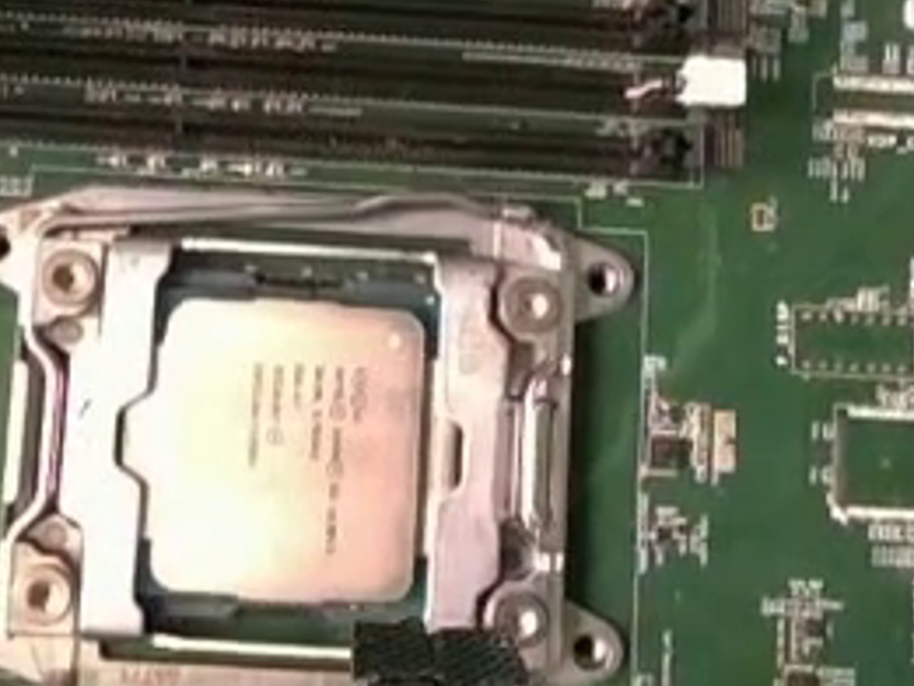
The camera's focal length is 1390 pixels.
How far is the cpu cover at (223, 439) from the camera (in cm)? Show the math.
Real size ≈ 8.3 cm
Endpoints: (11, 431), (567, 452)
Apparent size = √((567 - 11)² + (452 - 431)²) = 556 px
Distance = focal length · real size / apparent size = 1390 · 8.3 / 556 = 20.8 cm
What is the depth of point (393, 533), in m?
0.20
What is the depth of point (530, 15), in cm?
21.8
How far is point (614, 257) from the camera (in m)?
0.22
